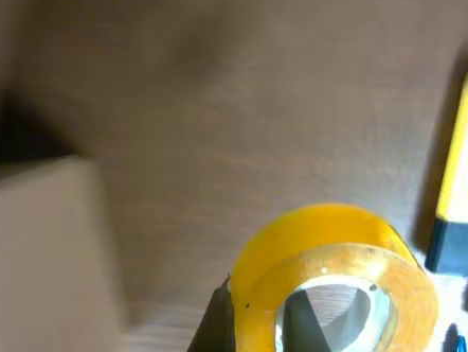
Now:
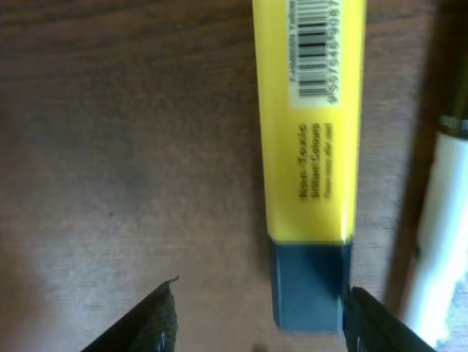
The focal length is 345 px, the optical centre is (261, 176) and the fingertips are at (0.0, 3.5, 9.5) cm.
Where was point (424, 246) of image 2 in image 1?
out of view
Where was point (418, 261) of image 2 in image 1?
out of view
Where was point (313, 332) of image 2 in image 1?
[452, 274]
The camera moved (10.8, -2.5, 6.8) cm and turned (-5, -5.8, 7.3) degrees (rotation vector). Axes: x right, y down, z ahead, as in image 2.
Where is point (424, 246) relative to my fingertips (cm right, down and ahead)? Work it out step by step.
In image 1: out of view, so can't triangulate
Depth by eye ≈ 10.0 cm
Right of the camera = (x - centre x) · depth / focal length = (424 - 261) · 10.0 / 345 = 4.7 cm
Down from the camera = (y - centre y) · depth / focal length = (246 - 176) · 10.0 / 345 = 2.0 cm
From the fingertips = (right, down, depth) - fingertips = (4.7, 2.0, 10.0) - (0.0, 3.5, 9.5) = (4.7, -1.5, 0.5) cm
Between the fingers? maybe
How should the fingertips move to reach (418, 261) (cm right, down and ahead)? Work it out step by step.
In image 1: out of view, so can't triangulate
Depth by eye ≈ 10.3 cm
Right of the camera = (x - centre x) · depth / focal length = (418 - 261) · 10.3 / 345 = 4.7 cm
Down from the camera = (y - centre y) · depth / focal length = (261 - 176) · 10.3 / 345 = 2.5 cm
From the fingertips = (right, down, depth) - fingertips = (4.7, 2.5, 10.3) - (0.0, 3.5, 9.5) = (4.7, -1.0, 0.8) cm
Between the fingers? maybe
